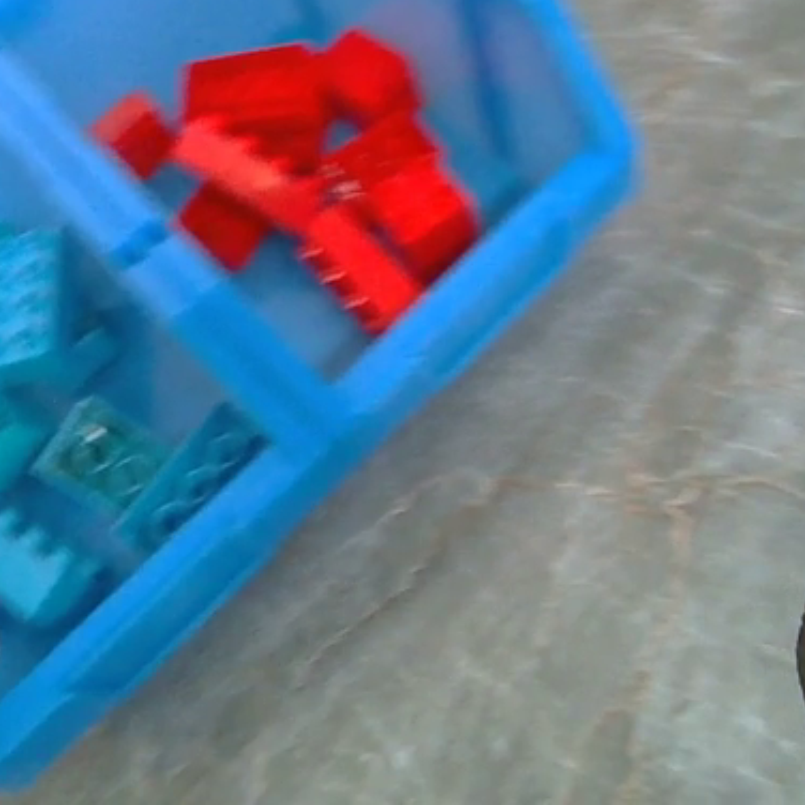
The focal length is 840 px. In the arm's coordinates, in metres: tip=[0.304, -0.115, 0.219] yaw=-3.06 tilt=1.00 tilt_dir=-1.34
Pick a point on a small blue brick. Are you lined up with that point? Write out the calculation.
Small blue brick: pixel (37, 579)
Going straight down, the gripper lands at: (552, 719)
Gap right in the image ≈ -0.175 m
Gap up in the image ≈ 0.045 m
Image right, in the arm's axes = (cos(yaw), sin(yaw)) = (cos(-3.06), sin(-3.06)) = (-0.997, -0.082)
Image up, in the arm's axes = (-sin(yaw), cos(yaw)) = (0.082, -0.997)
Move = gap right * image right + gap up * image up = -0.175 * (-0.997, -0.082) + 0.045 * (0.082, -0.997) = (0.178, -0.031) m
Goal = tip + move = (0.304, -0.115) + (0.178, -0.031) = (0.482, -0.146) m
Distance to move = sqrt(0.178^2 + (-0.031)^2) = 0.181 m
Lined up (within 0.02 m)? 0.181 >= 0.02, so no
